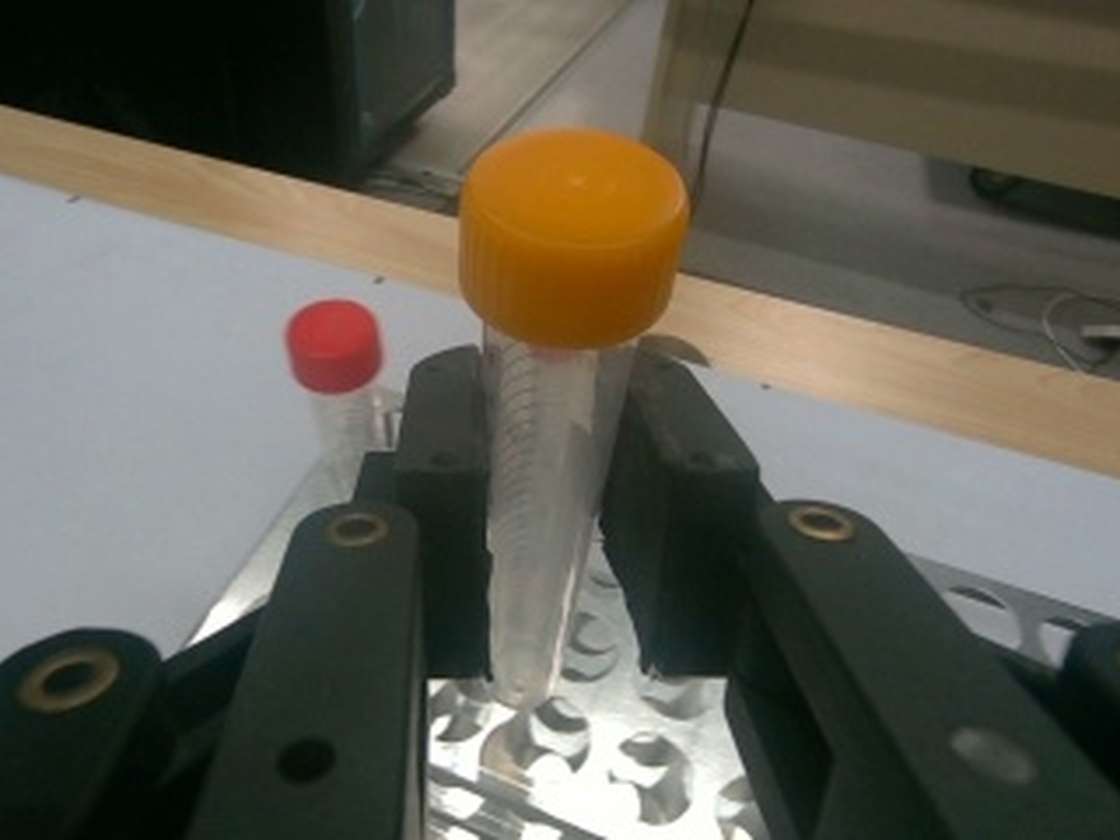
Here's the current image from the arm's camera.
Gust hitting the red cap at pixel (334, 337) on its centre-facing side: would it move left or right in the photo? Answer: Left
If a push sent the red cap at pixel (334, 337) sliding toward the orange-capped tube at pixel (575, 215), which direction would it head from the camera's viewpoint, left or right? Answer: Right
